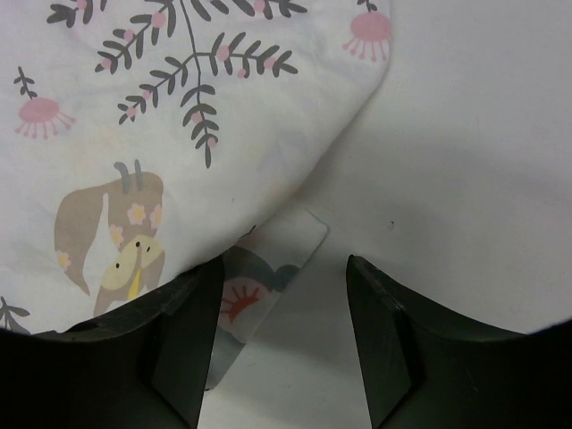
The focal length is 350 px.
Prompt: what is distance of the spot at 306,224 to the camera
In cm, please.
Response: 14.8

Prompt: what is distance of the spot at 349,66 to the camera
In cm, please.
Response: 13.5

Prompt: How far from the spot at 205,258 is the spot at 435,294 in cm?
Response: 9.8

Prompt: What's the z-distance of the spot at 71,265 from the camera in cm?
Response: 14.3

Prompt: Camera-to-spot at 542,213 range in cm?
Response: 14.4

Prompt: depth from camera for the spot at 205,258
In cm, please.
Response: 13.4

